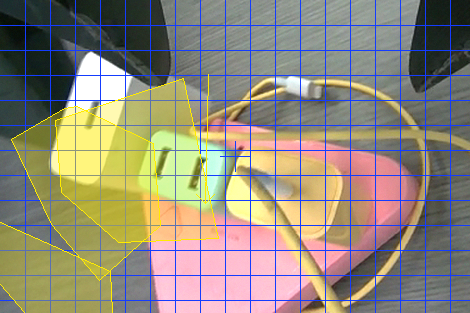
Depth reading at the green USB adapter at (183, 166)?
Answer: The green USB adapter at (183, 166) lies at roughly 18.0 centimeters from the camera.
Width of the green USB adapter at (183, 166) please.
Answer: The width across the green USB adapter at (183, 166) works out to 2.4 centimeters.
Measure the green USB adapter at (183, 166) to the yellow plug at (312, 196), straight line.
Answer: Between the green USB adapter at (183, 166) and the yellow plug at (312, 196), the distance is 5.2 centimeters.
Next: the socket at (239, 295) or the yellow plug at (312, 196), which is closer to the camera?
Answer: In the comparison between the socket at (239, 295) and the yellow plug at (312, 196), the closer to the camera is the yellow plug.
